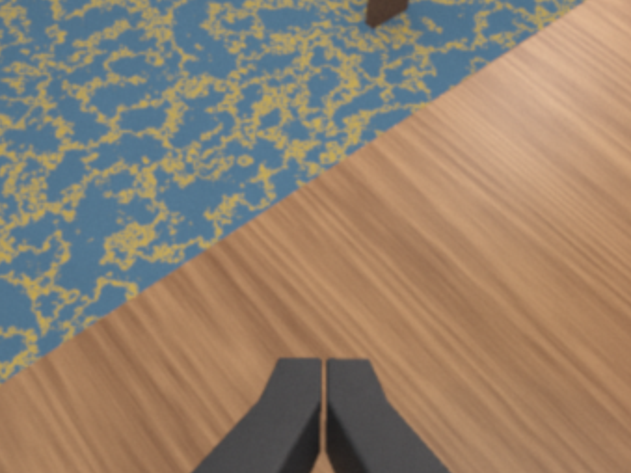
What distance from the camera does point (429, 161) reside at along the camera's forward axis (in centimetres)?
35.8

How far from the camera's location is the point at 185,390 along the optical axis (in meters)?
0.283

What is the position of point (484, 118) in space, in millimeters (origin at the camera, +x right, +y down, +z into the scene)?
(108, -75, 376)

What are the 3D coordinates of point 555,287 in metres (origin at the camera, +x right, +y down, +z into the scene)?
(0.131, 0.028, 0.315)

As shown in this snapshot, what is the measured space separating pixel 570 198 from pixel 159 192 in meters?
1.223

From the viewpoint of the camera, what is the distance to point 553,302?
0.310m

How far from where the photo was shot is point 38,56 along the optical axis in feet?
5.481

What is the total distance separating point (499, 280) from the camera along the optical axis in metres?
0.317

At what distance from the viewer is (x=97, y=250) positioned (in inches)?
53.42

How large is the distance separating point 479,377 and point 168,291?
0.551ft

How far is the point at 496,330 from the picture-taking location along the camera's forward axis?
0.989ft

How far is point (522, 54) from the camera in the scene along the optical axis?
406 mm

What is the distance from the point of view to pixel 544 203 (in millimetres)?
343

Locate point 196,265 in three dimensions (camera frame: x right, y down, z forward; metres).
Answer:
(-0.065, 0.016, 0.319)
